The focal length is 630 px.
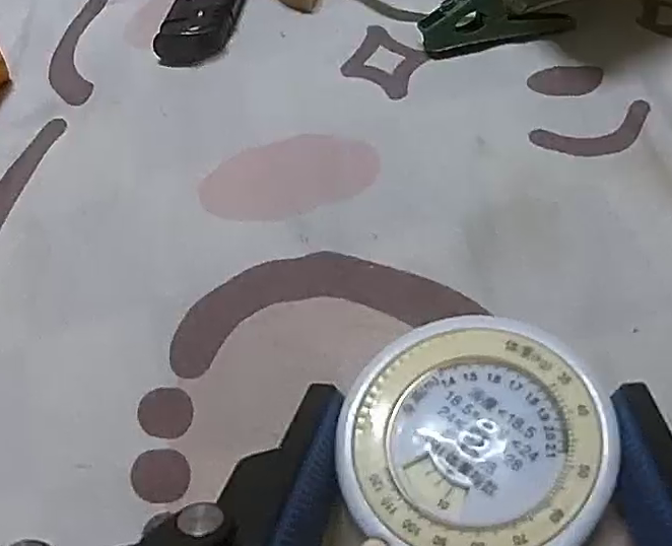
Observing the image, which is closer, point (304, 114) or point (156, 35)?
point (304, 114)

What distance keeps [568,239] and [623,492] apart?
0.210ft

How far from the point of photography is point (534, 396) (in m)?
0.107

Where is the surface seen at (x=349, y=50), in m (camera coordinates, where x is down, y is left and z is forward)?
(-0.070, -0.003, 0.190)

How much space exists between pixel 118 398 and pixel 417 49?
0.133 metres

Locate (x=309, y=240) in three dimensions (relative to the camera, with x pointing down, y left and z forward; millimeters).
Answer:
(-8, 7, 153)

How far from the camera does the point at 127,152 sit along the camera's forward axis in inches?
7.17

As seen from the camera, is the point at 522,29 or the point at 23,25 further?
the point at 23,25

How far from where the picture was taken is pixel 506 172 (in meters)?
0.154

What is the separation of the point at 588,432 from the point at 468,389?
23 mm

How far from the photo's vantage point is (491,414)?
0.107 meters

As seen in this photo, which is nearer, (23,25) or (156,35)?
(156,35)

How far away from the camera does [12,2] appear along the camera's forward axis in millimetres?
262

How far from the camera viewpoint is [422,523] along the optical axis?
3.93 inches

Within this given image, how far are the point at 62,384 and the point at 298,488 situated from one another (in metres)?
0.079

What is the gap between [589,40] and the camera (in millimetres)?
177

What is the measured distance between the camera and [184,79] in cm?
19.6

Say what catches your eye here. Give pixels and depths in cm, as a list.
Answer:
- white tape measure (479, 485): 10.1 cm
- patterned bed cover (378, 196): 15.6 cm
